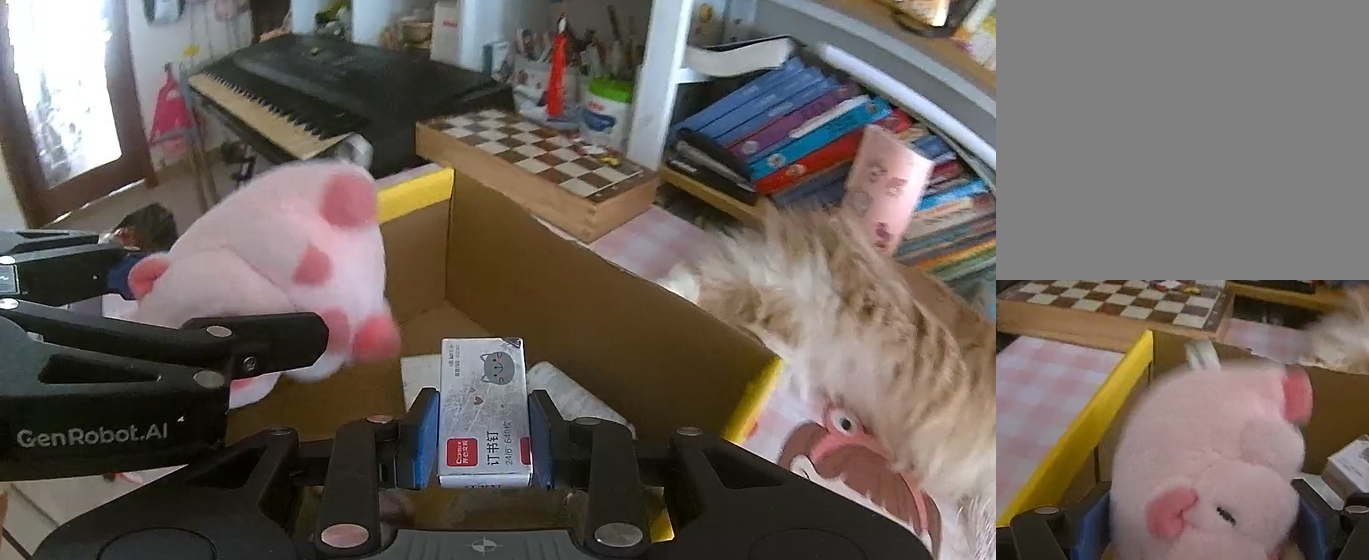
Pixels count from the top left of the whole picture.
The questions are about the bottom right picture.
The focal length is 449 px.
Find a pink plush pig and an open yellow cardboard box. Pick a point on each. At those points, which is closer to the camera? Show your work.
Pink plush pig: pixel (1209, 477), depth ≈ 11.3 cm
Open yellow cardboard box: pixel (1083, 435), depth ≈ 21.4 cm
Depths: 11.3 < 21.4
Closer to the camera: pink plush pig
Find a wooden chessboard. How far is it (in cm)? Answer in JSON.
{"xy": [1113, 303], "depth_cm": 51.8}
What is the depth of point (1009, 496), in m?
0.31
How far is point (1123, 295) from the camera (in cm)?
54.0
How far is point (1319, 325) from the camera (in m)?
0.50
